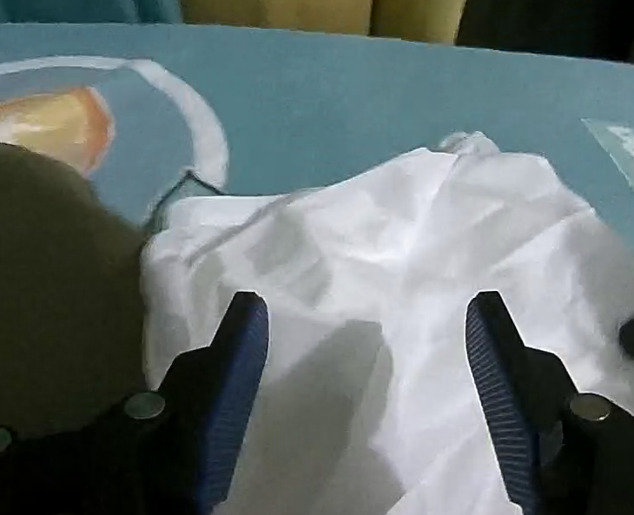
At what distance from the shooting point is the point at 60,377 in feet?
0.467

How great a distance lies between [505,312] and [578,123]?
0.338 m

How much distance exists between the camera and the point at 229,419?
9.0cm

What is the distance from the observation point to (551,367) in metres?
0.088

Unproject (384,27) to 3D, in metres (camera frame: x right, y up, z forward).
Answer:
(0.069, 0.239, 0.518)

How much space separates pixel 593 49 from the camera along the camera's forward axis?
1.021 m

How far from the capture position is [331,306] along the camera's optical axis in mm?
171

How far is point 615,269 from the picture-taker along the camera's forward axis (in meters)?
0.193

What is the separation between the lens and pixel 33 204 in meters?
0.181

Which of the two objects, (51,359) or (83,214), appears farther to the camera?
(83,214)

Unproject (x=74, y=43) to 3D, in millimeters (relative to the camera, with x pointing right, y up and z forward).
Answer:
(-201, 164, 376)

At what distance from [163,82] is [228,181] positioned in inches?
4.60

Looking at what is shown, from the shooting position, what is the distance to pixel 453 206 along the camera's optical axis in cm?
20.5

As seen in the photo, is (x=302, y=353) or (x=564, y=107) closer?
(x=302, y=353)

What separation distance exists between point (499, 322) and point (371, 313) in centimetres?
7.1

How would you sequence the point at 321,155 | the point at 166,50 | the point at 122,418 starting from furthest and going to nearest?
the point at 166,50 → the point at 321,155 → the point at 122,418

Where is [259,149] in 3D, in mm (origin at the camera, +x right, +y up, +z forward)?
(-35, 63, 311)

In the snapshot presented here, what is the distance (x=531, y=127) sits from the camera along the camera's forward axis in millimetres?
364

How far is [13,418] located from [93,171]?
18.5 cm

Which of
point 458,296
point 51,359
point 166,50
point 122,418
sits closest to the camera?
point 122,418

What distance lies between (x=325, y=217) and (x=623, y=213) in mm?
225

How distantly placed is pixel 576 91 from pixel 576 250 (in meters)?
0.290
